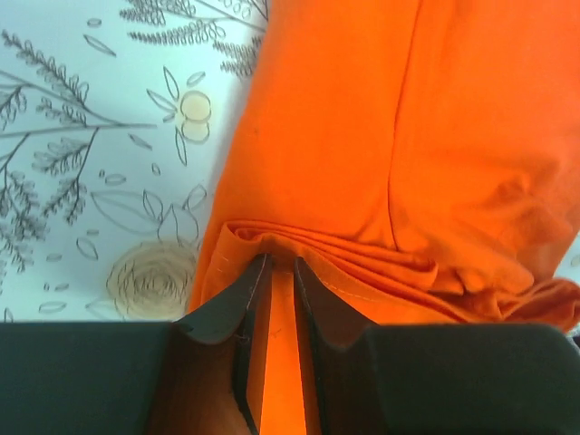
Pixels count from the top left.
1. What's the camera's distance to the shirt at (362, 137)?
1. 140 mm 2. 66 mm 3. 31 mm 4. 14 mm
1. 140 mm
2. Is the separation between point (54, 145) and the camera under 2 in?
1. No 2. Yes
1. No
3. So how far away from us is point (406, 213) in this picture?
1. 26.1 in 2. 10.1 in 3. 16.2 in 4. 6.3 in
4. 6.3 in
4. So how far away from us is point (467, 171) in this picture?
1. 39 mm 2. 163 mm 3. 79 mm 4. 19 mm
2. 163 mm
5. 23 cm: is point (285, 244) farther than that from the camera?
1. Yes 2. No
2. No
